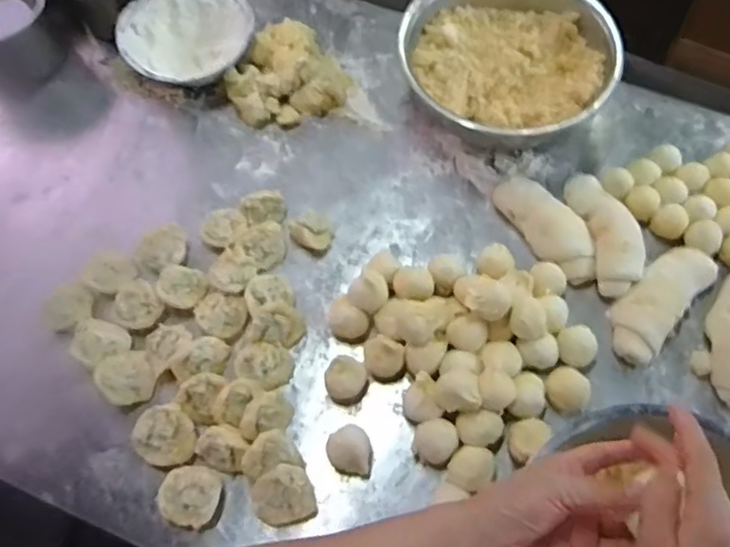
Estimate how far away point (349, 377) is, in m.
0.630
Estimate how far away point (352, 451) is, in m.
0.606
